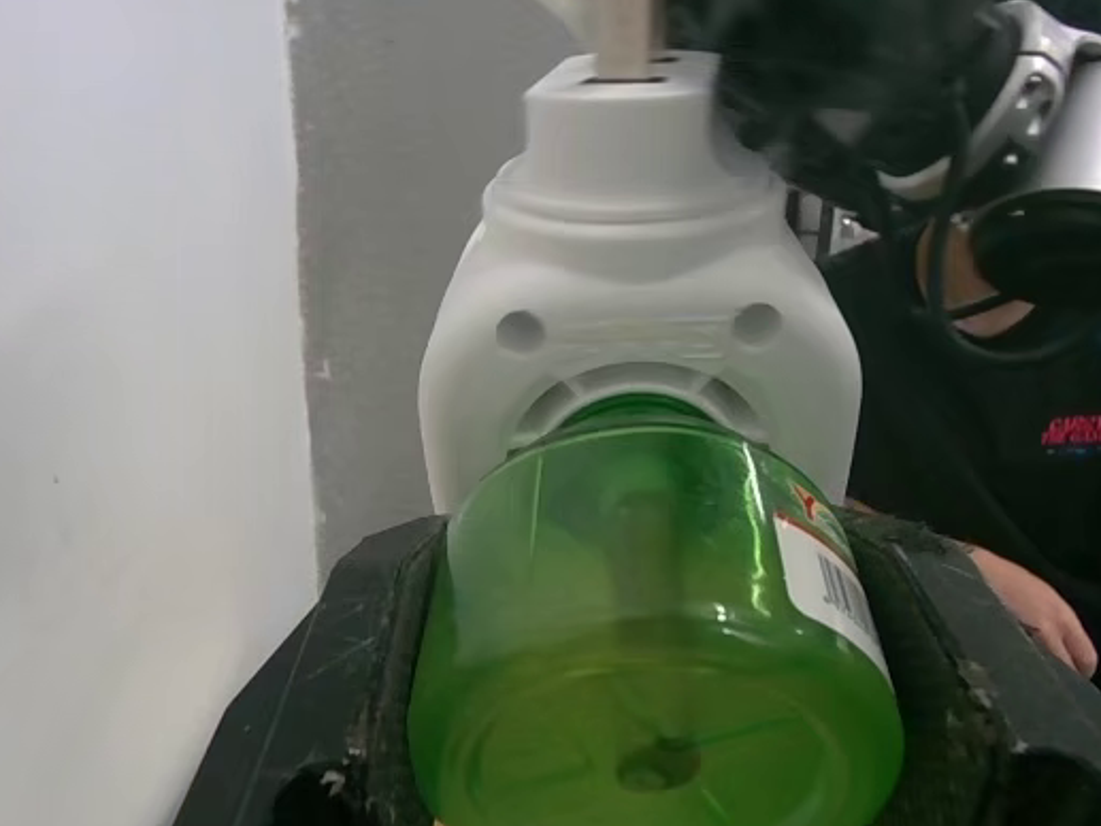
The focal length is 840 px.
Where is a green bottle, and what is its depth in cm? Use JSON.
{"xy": [652, 707], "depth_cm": 6.8}
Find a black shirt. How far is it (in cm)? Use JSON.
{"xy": [1097, 450], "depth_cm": 85.2}
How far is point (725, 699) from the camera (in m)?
0.067
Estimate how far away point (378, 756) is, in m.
0.062
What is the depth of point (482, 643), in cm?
6.8
